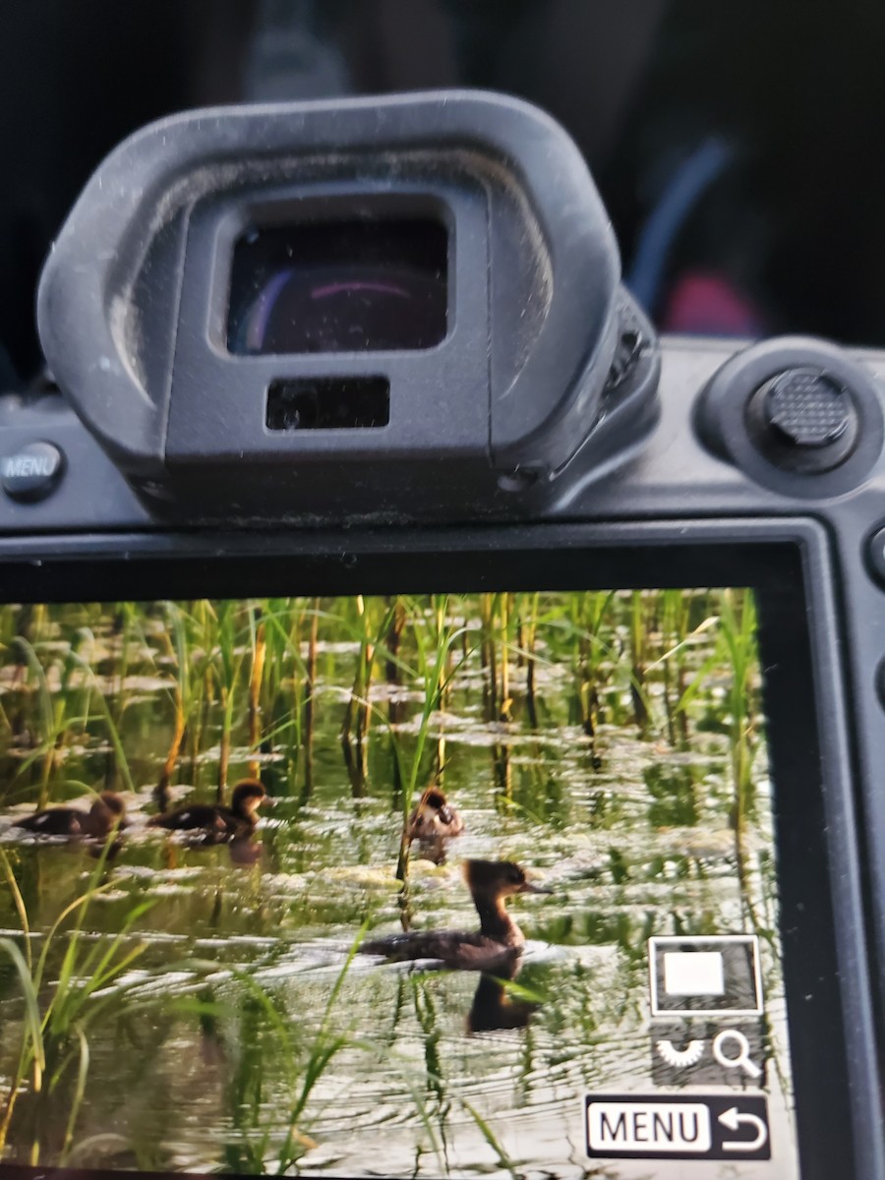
What's the span of the eyepiece lens along its longest direction? Use a full sentence.
The actual length of the eyepiece lens is close to 1.8 cm.
Estimate how far from the lens the eyepiece lens is. Use a full sentence.
In this image, the depth of the eyepiece lens is roughly 12.8 cm.
What's the z-distance of the textured joystick nub located at column 802, row 420 from the camera? Use a full sentence.
The textured joystick nub located at column 802, row 420 appears at a camera distance of 12.9 cm.
